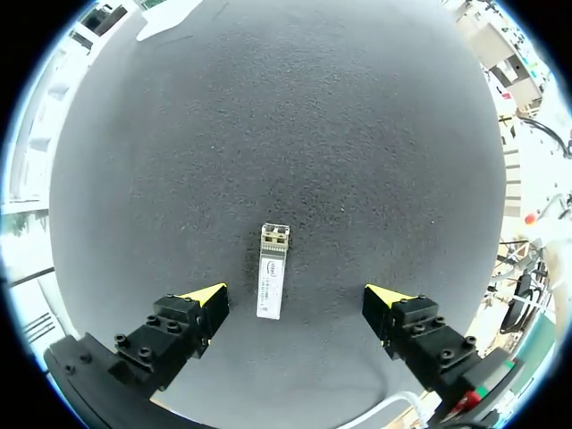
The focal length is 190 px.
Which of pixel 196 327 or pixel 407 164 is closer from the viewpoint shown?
pixel 196 327

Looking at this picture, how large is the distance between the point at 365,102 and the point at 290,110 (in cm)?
4.5

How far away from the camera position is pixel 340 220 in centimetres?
9.8

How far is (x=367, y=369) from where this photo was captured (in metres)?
0.098

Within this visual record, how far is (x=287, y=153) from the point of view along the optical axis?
9.5 cm

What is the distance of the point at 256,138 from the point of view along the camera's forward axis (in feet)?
0.309

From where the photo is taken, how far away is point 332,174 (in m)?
0.096

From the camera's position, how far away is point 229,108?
0.300 ft

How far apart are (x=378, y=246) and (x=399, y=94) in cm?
9.9

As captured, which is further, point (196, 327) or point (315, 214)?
point (315, 214)

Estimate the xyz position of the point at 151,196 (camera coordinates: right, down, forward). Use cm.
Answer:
(-9.2, -1.4, 9.5)

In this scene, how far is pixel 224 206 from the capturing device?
96mm

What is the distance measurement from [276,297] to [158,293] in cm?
8.6

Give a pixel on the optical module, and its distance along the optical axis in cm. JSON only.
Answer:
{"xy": [273, 238], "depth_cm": 9.2}

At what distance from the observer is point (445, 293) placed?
0.093 metres

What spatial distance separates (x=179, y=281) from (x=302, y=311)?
3.11 inches

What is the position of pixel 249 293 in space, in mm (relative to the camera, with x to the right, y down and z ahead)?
(-26, 43, 100)

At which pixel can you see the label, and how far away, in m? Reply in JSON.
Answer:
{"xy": [271, 286], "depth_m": 0.095}
